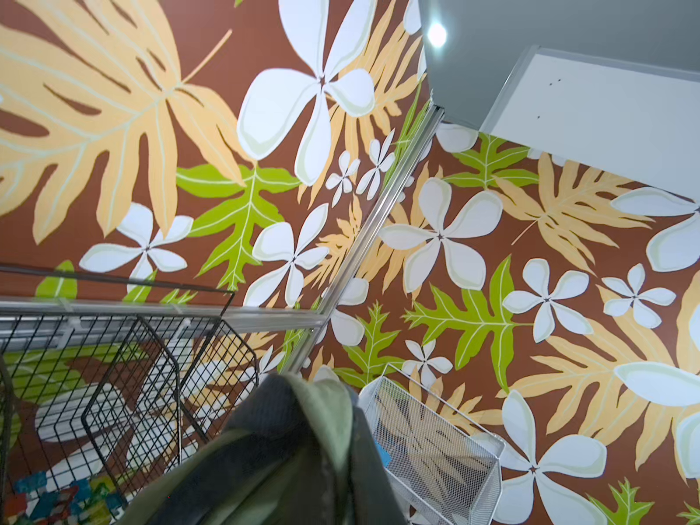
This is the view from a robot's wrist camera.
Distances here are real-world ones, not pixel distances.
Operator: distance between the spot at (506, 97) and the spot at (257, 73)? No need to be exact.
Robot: 28 inches
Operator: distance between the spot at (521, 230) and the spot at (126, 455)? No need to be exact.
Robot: 31 inches
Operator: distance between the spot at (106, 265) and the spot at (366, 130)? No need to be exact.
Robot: 17 inches
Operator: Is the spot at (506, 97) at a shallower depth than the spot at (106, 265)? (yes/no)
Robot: no
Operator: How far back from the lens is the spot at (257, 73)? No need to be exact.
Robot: 12 inches
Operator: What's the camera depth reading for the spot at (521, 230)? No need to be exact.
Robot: 24 inches
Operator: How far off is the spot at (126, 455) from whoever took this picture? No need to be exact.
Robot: 17 inches
